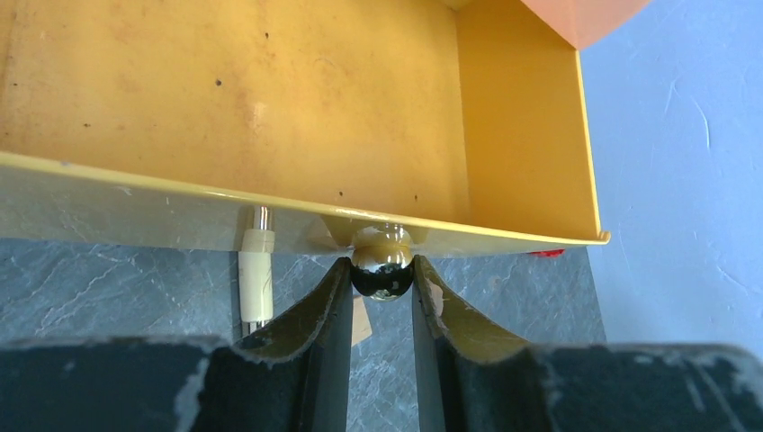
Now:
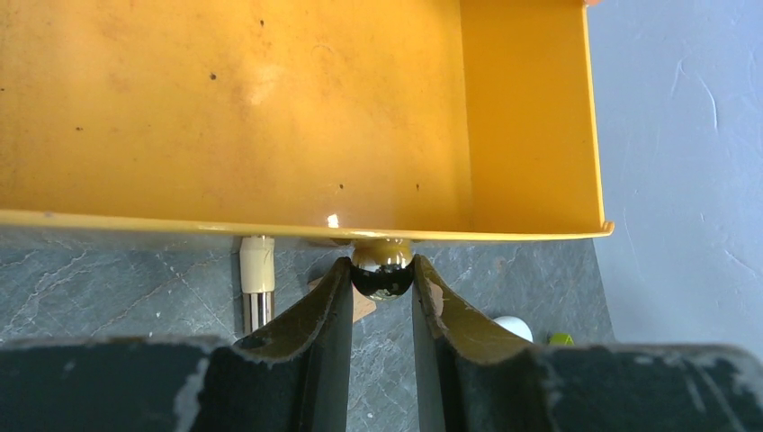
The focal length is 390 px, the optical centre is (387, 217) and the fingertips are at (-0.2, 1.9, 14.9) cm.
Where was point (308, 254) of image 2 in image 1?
[306, 277]
